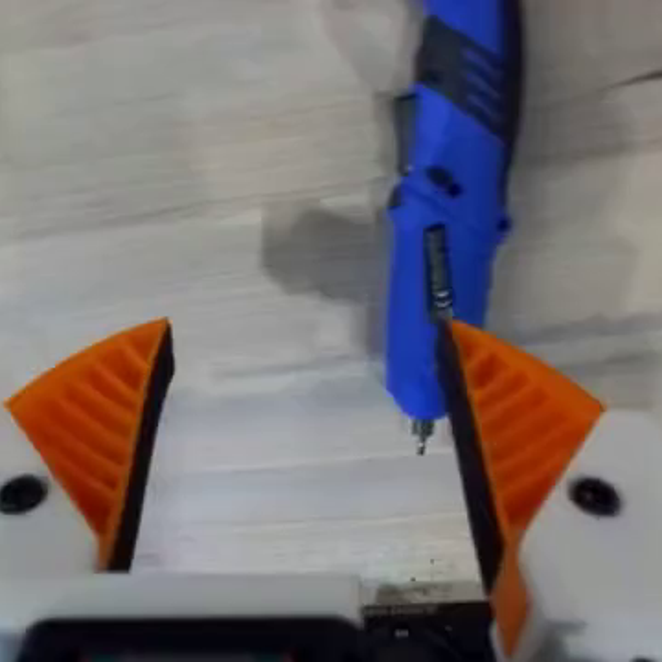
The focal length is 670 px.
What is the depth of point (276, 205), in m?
0.34
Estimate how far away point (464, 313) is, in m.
0.30
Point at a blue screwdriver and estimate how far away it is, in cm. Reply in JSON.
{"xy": [455, 168], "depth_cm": 28.5}
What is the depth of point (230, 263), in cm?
35.1
